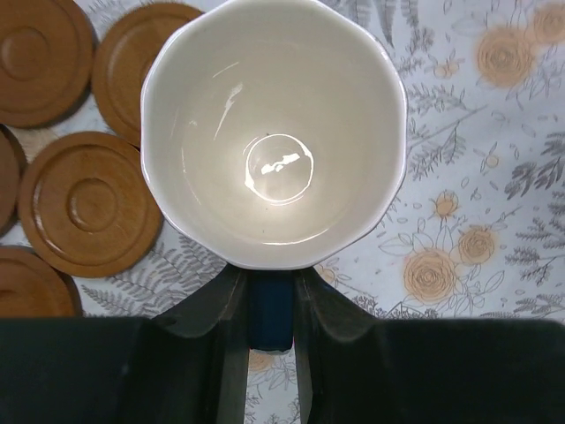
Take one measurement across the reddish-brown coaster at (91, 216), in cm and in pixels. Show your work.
Physical size ~ 10.7 cm
Edges: (62, 138), (111, 274)
Size in the image = sqrt((111 - 62)**2 + (274 - 138)**2) = 145 px
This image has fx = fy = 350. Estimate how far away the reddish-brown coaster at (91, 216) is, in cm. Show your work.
Distance = focal length * physical size / size in the image = 350 * 10.7 / 145 = 25.8 cm
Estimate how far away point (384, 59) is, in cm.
10.0
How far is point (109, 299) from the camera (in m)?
0.268
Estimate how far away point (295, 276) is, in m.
0.111
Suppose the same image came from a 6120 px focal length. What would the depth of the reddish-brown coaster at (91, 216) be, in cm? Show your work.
Distance = focal length * physical size / size in the image = 6120 * 10.7 / 145 = 451.6 cm
